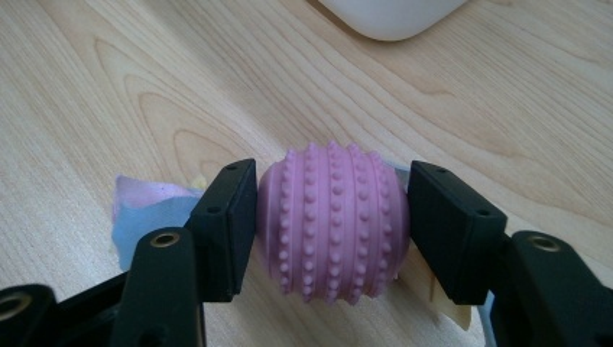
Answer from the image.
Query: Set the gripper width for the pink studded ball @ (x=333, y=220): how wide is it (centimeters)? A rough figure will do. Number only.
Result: 5
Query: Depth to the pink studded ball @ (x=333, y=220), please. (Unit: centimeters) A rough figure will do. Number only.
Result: 9
